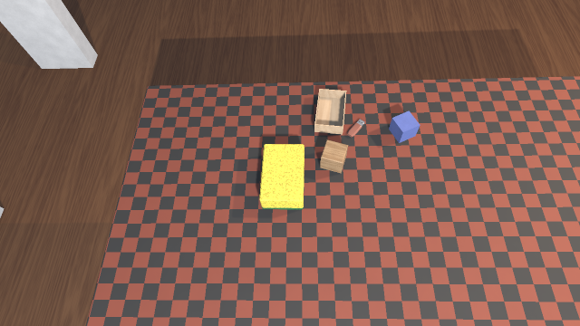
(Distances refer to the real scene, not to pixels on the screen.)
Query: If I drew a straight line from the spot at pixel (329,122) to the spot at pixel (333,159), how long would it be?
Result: 0.11 metres.
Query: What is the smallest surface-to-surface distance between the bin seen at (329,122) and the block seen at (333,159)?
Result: 0.04 metres.
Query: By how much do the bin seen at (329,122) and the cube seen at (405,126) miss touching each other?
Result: 0.09 metres.
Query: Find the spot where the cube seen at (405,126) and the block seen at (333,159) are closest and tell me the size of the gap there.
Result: 0.10 metres.
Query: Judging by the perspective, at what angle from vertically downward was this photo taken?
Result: 29 deg.
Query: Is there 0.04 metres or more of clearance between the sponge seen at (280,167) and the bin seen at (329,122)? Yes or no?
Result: Yes.
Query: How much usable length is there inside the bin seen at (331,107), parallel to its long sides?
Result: 0.08 metres.
